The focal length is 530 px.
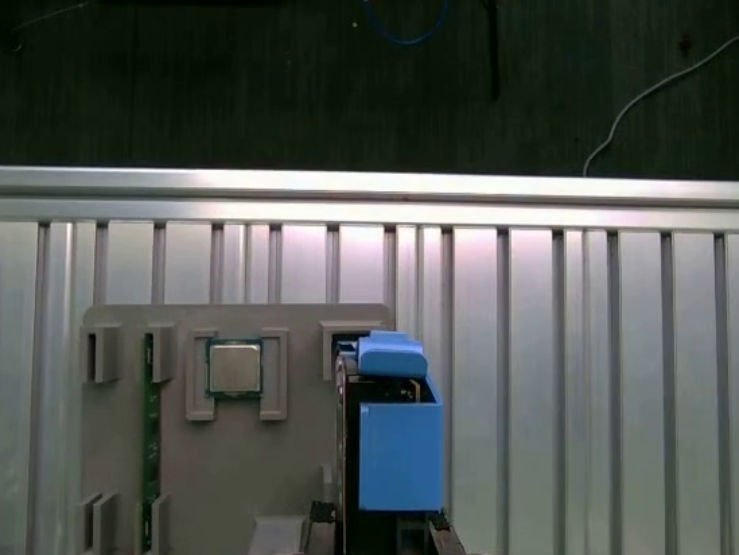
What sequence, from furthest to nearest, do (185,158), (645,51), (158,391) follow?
(645,51) → (185,158) → (158,391)

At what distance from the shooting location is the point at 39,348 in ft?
1.135

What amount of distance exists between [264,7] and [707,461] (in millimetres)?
1212

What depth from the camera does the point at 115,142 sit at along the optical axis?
115.6 cm

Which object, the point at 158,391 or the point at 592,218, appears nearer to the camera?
the point at 158,391

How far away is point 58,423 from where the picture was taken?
0.343 metres

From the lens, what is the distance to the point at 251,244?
0.364 m

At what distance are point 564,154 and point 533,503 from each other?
3.406 feet

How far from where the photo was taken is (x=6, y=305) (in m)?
0.346

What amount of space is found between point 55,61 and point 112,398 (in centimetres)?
113.0

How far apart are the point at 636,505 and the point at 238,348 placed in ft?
0.966

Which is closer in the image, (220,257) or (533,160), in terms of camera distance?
(220,257)

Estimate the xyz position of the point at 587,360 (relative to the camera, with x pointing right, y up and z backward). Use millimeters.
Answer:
(153, -58, -378)

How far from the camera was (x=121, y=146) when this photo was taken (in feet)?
3.793

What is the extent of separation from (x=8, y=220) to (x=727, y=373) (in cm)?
51.3

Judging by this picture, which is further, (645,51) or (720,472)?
(645,51)

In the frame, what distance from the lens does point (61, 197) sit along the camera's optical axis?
359mm

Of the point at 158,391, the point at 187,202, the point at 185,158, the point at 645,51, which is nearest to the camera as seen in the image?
the point at 158,391

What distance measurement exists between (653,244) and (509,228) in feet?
0.346

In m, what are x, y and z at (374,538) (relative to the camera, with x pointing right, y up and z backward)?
(0.001, -0.063, -0.127)

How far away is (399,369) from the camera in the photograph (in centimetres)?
13.2

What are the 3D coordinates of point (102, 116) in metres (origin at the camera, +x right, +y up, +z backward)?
(-0.591, 0.356, -1.159)

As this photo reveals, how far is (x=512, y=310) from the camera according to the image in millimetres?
373
